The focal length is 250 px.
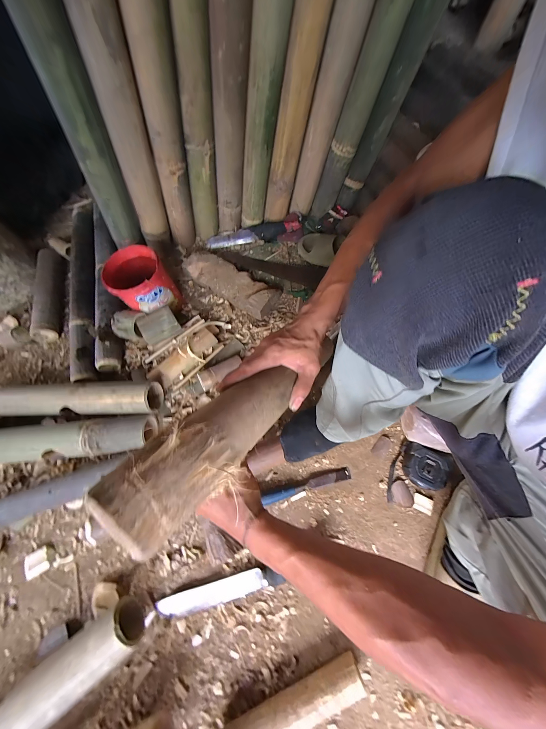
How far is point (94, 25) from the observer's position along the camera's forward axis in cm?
37.5

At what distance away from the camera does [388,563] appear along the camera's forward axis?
9.43 inches

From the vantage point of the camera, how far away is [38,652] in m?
0.448

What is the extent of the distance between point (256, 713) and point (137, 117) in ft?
3.463

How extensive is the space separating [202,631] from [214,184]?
1024mm

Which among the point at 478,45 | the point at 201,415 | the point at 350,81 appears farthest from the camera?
the point at 478,45

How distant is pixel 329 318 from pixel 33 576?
29.56 inches

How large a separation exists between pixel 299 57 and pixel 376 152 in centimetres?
29.8

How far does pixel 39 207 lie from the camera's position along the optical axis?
0.950 meters

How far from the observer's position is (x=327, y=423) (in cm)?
45.7

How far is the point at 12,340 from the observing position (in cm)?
68.9

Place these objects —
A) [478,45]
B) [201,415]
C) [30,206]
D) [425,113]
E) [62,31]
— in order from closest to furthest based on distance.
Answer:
[201,415] < [62,31] < [425,113] < [30,206] < [478,45]

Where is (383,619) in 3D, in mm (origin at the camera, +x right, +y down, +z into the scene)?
(89, 203, 198)

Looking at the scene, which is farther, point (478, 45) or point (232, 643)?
point (478, 45)

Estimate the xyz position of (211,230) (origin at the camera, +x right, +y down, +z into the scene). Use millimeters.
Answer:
(-200, -437, 808)

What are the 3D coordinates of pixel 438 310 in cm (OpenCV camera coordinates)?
(9.6, -3.1, 14.4)

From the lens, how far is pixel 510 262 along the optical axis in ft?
0.393

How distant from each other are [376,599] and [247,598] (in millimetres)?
387

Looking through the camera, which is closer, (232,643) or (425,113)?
(232,643)

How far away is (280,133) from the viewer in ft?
2.069

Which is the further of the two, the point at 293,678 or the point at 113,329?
the point at 113,329

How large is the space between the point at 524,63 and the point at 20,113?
3.952 ft

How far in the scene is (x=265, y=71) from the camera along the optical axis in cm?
52.8
